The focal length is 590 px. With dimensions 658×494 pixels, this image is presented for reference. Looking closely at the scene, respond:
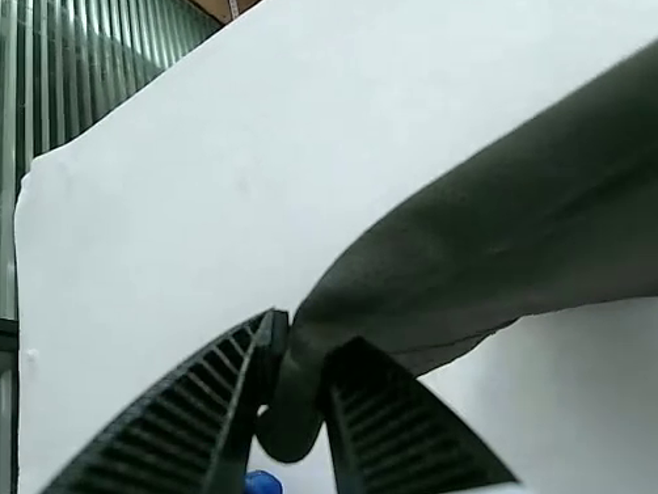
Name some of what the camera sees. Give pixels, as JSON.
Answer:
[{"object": "shirt", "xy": [534, 247]}]

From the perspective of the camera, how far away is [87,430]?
0.493m

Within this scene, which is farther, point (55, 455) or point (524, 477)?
point (55, 455)

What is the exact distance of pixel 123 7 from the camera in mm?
1051

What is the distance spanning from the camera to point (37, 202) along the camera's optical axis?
63.3 cm

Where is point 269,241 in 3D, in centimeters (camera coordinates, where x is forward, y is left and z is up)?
(45.0, 4.6, 0.4)

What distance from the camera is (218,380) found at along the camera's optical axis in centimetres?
10.8

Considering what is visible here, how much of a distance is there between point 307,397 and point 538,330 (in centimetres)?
24.4

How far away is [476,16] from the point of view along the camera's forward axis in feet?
1.347

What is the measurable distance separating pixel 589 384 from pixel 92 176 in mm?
489

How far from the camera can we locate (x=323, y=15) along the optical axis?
488 mm

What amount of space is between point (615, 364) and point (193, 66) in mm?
440

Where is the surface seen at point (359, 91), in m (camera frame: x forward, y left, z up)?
(0.446, -0.023, 0.117)

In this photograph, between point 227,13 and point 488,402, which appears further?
point 227,13

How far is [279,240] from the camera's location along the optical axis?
0.446 metres

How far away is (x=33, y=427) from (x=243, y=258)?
0.259m

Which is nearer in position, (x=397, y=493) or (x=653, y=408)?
(x=397, y=493)

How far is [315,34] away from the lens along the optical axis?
1.600 ft
